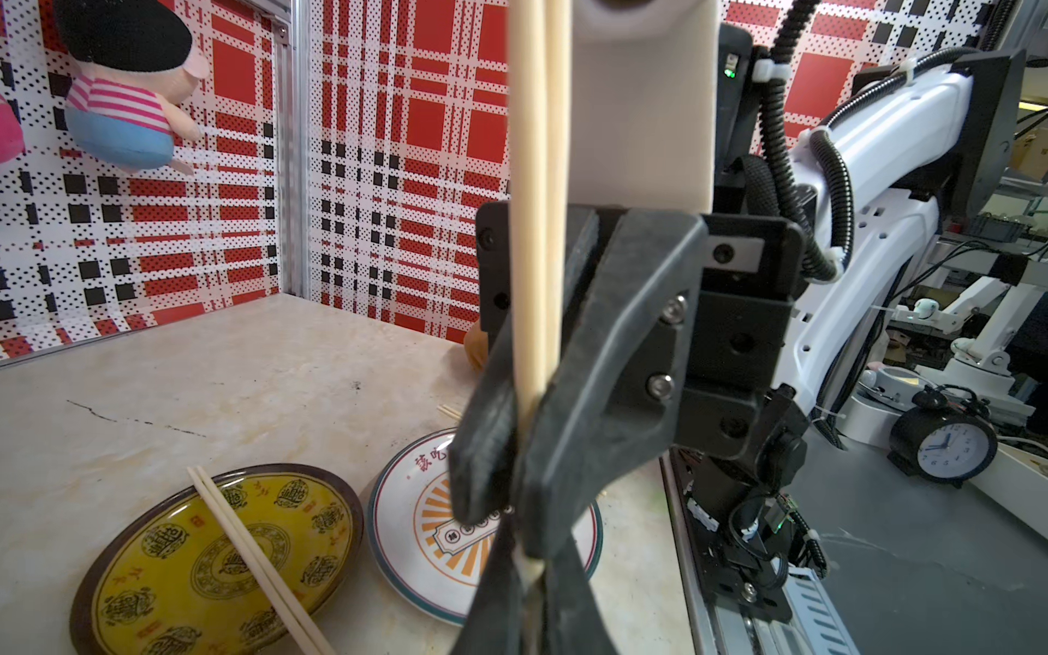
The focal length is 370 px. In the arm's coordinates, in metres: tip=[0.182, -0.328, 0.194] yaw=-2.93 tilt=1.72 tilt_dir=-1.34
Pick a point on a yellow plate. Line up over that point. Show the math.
Yellow plate: at (169, 594)
Going straight down, the gripper lands at: (530, 532)
Offset right in the image ≈ -0.194 m
Offset up in the image ≈ 0.096 m (measured parallel to the ground, though from here the point appears below the landing spot)
Image right, in the arm's axes = (cos(yaw), sin(yaw)) = (cos(-2.93), sin(-2.93)) = (-0.978, -0.210)
Image up, in the arm's axes = (-sin(yaw), cos(yaw)) = (0.210, -0.978)
Move = offset right × image right + offset up × image up = -0.194 × (-0.978, -0.210) + 0.096 × (0.210, -0.978) = (0.210, -0.053) m
New position = tip + move = (0.182, -0.328) + (0.210, -0.053) = (0.392, -0.381) m
Length of the move = √(0.210² + (-0.053)²) = 0.217 m
Lined up before the move (within 0.02 m)? 0.217 ≥ 0.02, so no
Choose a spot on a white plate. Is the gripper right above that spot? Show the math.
White plate: at (431, 553)
Going straight down, the gripper lands at: (530, 532)
Offset right in the image ≈ -0.042 m
Offset up in the image ≈ 0.145 m (measured parallel to the ground, though from here the point appears below the landing spot)
Image right, in the arm's axes = (cos(yaw), sin(yaw)) = (cos(-2.93), sin(-2.93)) = (-0.978, -0.210)
Image up, in the arm's axes = (-sin(yaw), cos(yaw)) = (0.210, -0.978)
Move = offset right × image right + offset up × image up = -0.042 × (-0.978, -0.210) + 0.145 × (0.210, -0.978) = (0.072, -0.133) m
New position = tip + move = (0.182, -0.328) + (0.072, -0.133) = (0.254, -0.461) m
Length of the move = √(0.072² + (-0.133)²) = 0.151 m
Lined up (within 0.02 m)? 0.151 ≥ 0.02, so no
